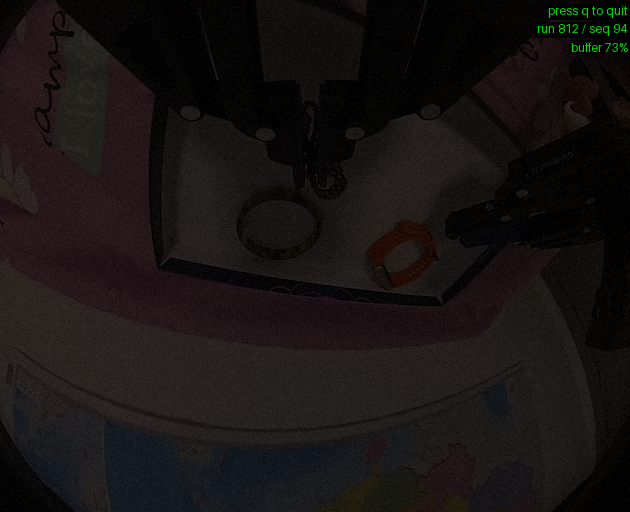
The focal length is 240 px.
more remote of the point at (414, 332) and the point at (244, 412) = The point at (414, 332).
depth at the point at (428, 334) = 32 centimetres.
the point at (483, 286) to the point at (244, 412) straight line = 38 centimetres.
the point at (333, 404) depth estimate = 22 centimetres.
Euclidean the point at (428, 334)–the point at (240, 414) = 28 centimetres.
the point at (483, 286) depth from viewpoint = 31 centimetres.
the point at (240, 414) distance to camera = 18 centimetres.
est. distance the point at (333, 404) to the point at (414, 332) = 16 centimetres.
